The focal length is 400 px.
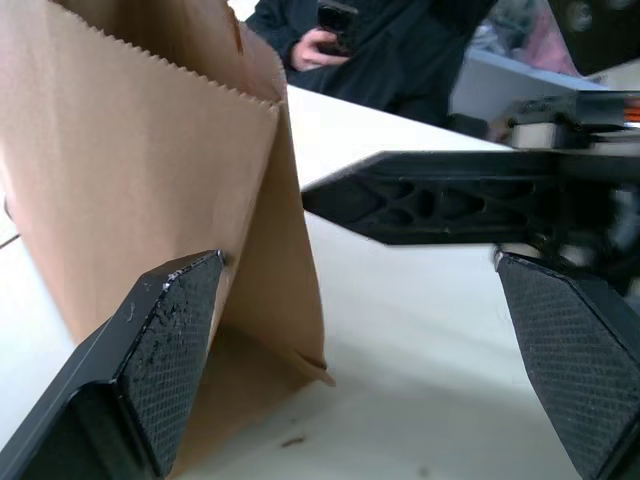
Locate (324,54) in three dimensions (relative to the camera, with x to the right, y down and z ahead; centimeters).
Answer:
(0.9, -38.5, 80.3)

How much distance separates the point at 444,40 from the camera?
0.849 metres

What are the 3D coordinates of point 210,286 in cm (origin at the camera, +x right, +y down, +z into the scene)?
(-2.5, 1.0, 9.0)

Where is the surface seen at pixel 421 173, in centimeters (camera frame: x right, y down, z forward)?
(2.8, -1.9, 10.8)

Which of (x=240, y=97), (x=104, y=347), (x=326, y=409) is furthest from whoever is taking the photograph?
(x=326, y=409)

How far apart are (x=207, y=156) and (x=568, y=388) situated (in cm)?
8.8

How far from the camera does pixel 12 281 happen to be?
0.213 metres

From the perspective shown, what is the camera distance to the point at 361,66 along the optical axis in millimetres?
811

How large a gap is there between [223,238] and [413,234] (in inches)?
2.12

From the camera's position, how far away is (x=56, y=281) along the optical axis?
0.195m

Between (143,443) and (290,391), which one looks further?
(290,391)

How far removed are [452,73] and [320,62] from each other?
0.299m

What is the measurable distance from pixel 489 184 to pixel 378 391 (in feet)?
0.436

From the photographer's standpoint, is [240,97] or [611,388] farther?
[240,97]

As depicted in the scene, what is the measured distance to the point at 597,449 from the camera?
0.064 metres

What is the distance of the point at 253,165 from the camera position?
3.43 inches

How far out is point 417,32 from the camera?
0.838 meters

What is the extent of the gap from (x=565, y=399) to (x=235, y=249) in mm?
75

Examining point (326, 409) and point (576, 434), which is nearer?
point (576, 434)

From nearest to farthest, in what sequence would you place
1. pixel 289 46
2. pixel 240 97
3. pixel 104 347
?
1. pixel 104 347
2. pixel 240 97
3. pixel 289 46

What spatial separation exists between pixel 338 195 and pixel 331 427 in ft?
0.403

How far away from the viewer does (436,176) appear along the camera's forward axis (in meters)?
0.109

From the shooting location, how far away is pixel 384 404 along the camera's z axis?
0.649ft
